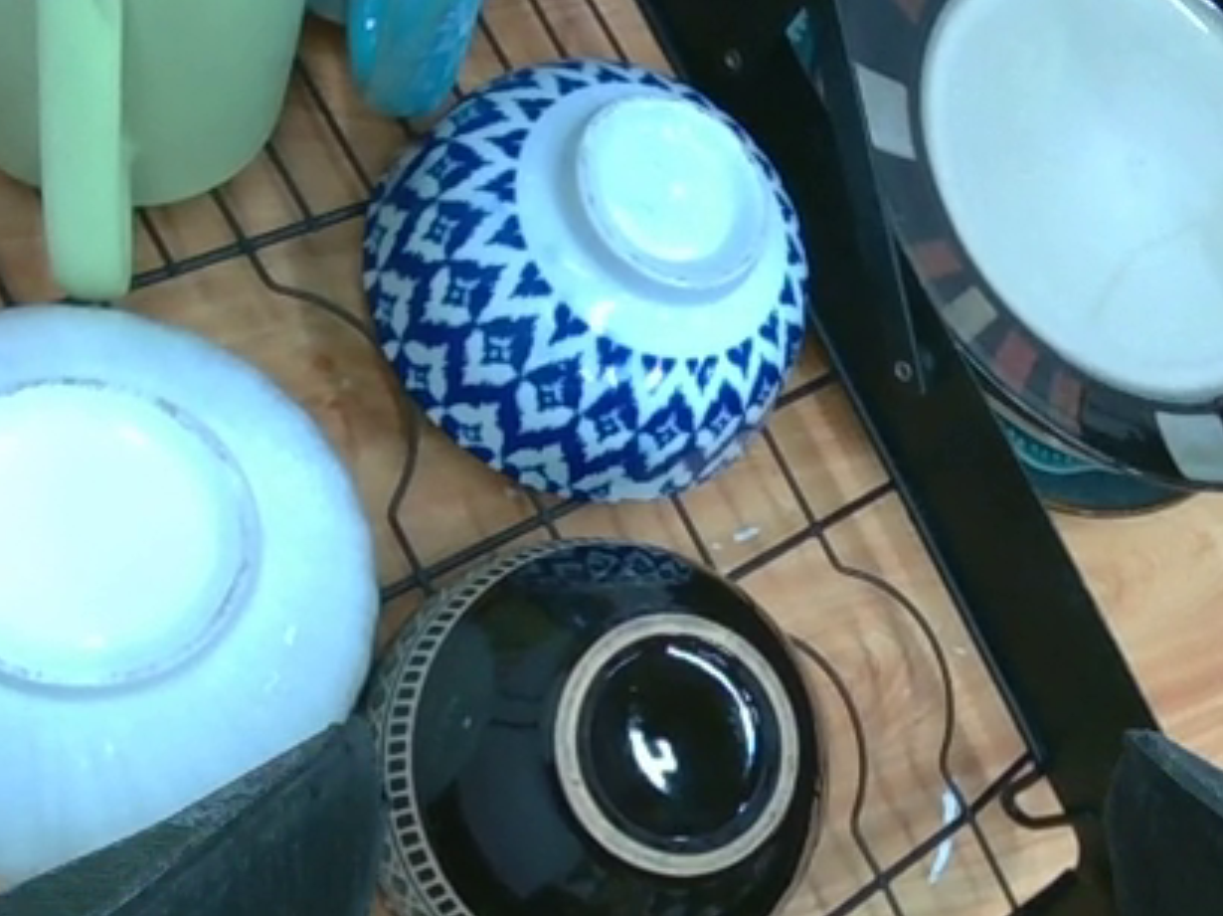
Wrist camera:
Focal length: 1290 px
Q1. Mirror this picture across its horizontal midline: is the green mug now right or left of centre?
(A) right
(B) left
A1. B

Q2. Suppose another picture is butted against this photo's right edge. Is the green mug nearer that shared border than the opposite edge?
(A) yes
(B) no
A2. B

